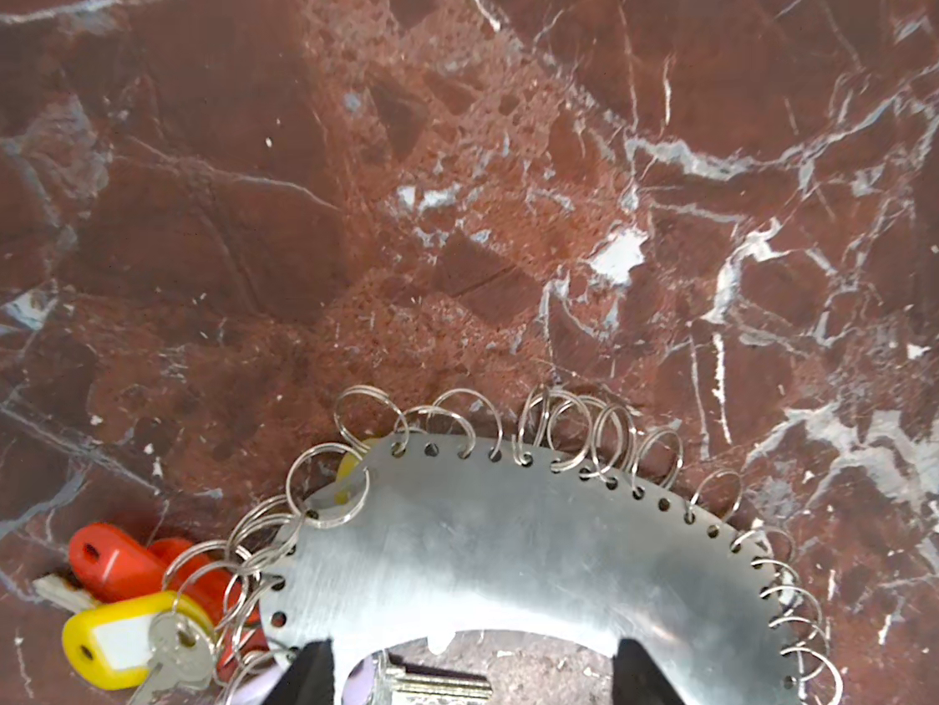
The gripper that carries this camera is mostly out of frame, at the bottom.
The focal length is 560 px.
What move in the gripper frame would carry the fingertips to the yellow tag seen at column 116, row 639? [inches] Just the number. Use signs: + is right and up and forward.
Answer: (-3.6, -1.6, 1.6)
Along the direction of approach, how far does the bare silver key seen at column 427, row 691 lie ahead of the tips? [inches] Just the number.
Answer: 1.9
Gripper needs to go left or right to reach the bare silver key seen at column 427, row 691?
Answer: left
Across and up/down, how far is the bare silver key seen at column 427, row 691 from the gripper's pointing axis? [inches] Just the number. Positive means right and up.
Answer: (-0.5, -2.9)
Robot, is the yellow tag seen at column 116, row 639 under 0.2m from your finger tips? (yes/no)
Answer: Yes.
